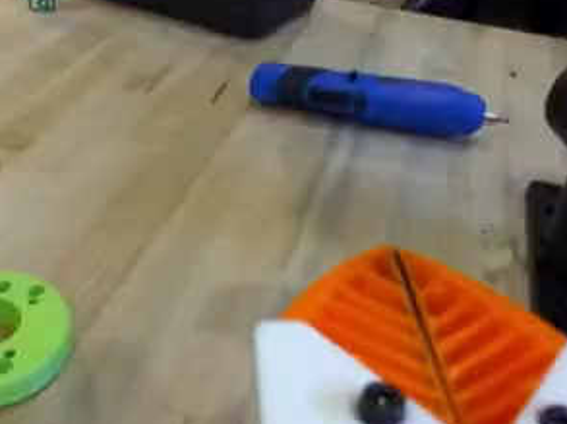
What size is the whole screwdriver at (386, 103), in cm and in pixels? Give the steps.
True span ~ 20.4 cm
Edges: (251, 86), (487, 116)
Span in pixels = sqrt((487 - 251)**2 + (116 - 86)**2) = 238 px
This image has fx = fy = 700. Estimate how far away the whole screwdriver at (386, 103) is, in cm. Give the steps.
Distance from the camera = focal length * true span / span in pixels = 700 * 20.4 / 238 = 60.0 cm
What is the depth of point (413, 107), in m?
0.599
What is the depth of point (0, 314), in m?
0.384
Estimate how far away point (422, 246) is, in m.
0.490
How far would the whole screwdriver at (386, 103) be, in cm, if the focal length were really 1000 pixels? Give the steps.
Distance from the camera = focal length * true span / span in pixels = 1000 * 20.4 / 238 = 85.7 cm
